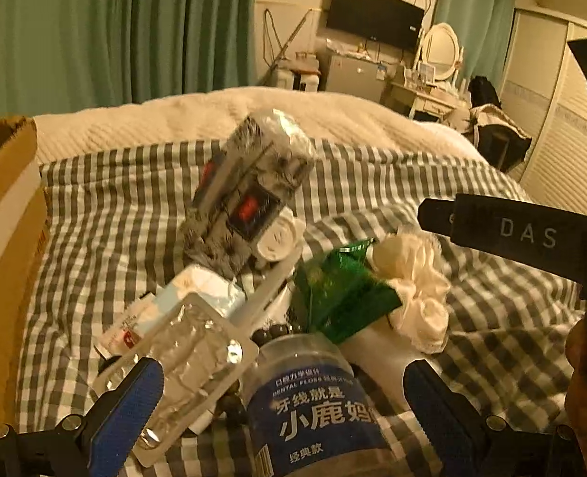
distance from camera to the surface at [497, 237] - 8.6 cm
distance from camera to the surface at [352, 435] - 8.8 cm
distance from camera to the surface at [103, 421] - 5.5 cm
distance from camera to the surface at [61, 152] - 29.4 cm
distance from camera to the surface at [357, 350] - 16.7 cm
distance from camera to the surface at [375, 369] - 15.6 cm
